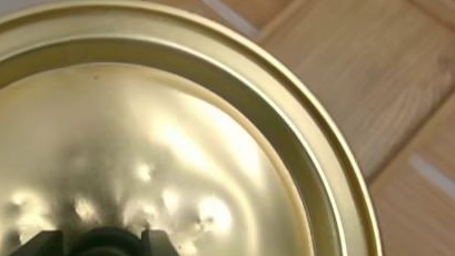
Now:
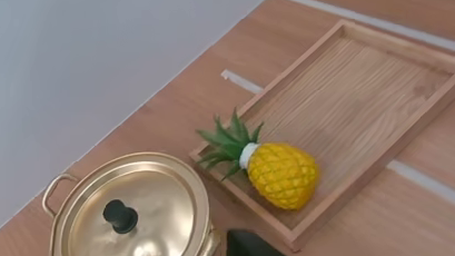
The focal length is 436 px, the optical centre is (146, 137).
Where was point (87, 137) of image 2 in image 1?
hidden
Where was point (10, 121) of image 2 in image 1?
out of view
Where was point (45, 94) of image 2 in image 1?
out of view
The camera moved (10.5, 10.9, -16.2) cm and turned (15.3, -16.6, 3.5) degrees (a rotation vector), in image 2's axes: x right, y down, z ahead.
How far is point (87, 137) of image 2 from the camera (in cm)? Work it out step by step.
Match in image 1: hidden, so can't triangulate
Depth ≈ 60.7 cm
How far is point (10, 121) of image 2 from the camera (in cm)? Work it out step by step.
Match in image 1: out of view, so can't triangulate
Depth ≈ 52.8 cm
